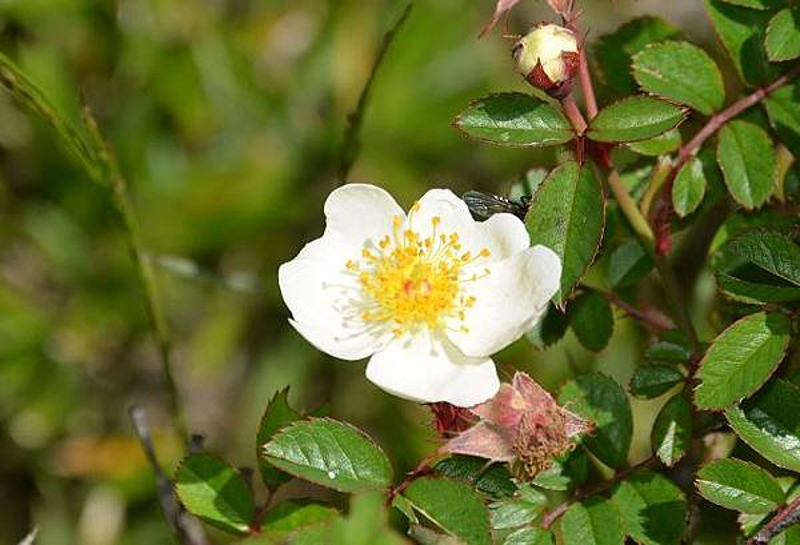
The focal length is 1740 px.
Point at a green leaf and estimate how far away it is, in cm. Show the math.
Pixel: (568, 221)
Edges: (563, 304), (568, 161)
Apparent size = √((568 - 563)² + (304 - 161)²) = 143 px
True size ≈ 1.7 cm
Distance from the camera = focal length · true size / apparent size = 1740 · 1.7 / 143 = 20.7 cm
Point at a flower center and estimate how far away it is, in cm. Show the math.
Pixel: (415, 277)
Edges: (360, 285), (487, 271)
Apparent size = √((487 - 360)² + (285 - 271)²) = 128 px
True size ≈ 1.7 cm
Distance from the camera = focal length · true size / apparent size = 1740 · 1.7 / 128 = 23.1 cm
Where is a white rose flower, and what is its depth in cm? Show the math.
Pixel: (418, 291)
Edges: (279, 272), (543, 309)
Apparent size = √((543 - 279)² + (309 - 272)²) = 267 px
True size ≈ 3.4 cm
Distance from the camera = focal length · true size / apparent size = 1740 · 3.4 / 267 = 22.2 cm
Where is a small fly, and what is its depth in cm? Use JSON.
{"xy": [495, 204], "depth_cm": 21.8}
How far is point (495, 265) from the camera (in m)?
0.219
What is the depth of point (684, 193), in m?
0.216
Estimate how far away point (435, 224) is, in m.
0.224
